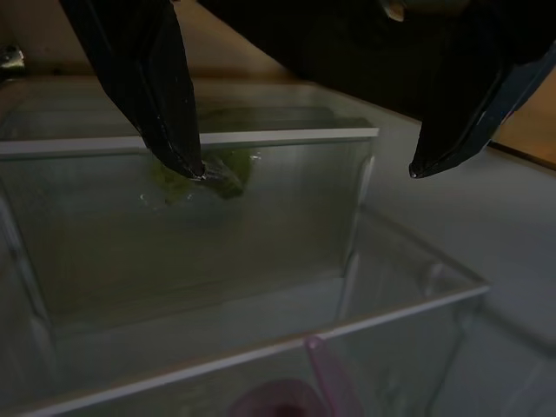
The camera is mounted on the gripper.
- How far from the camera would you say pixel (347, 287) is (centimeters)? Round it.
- 59 centimeters.
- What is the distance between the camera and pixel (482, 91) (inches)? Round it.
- 3 inches.
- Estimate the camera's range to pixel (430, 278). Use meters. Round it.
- 0.41 meters.
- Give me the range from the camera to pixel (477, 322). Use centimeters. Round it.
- 36 centimeters.
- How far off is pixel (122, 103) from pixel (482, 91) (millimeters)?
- 79 millimeters.
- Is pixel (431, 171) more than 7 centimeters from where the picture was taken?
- Yes.
